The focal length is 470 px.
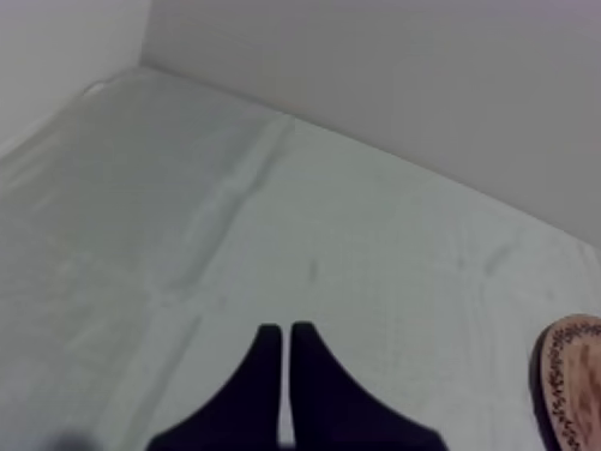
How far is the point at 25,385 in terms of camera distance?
0.833ft

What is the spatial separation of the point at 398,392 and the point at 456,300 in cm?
13.1

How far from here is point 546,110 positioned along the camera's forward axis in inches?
20.46

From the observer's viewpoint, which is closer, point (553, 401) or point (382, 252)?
point (553, 401)

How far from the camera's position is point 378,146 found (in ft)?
1.993

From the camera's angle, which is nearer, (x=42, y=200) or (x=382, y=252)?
(x=42, y=200)

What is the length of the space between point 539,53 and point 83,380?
1.900 feet

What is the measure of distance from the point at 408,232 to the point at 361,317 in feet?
0.471

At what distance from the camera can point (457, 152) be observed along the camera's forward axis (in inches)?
22.99

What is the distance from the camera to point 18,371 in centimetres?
25.9

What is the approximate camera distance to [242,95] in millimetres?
614

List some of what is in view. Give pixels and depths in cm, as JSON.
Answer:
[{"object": "cloth", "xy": [113, 240], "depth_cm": 37.1}]

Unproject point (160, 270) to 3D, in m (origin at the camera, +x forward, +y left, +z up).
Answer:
(0.360, 0.112, -0.036)

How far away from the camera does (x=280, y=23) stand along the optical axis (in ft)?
1.823

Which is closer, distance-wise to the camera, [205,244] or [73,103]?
[205,244]

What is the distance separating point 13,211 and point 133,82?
0.286 m

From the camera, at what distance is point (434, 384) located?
33.7 centimetres

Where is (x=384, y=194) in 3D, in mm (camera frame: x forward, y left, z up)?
(524, -96, 35)
